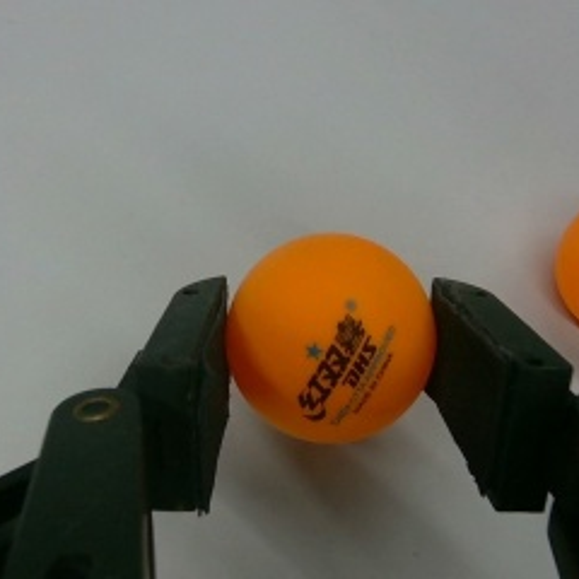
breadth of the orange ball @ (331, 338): 33mm.
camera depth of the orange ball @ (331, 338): 72mm.
